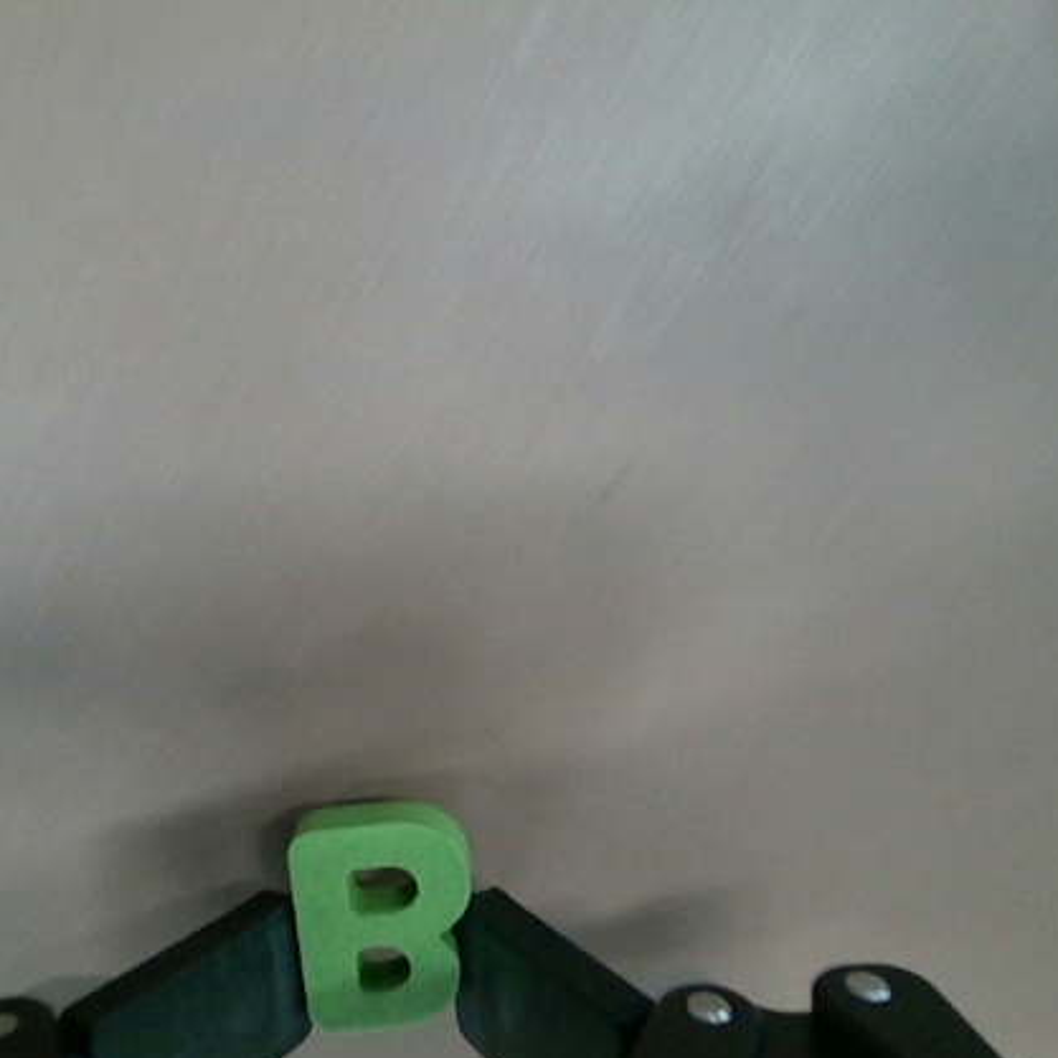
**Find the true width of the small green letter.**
Around 0.9 inches

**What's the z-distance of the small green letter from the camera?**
Around 5.7 inches

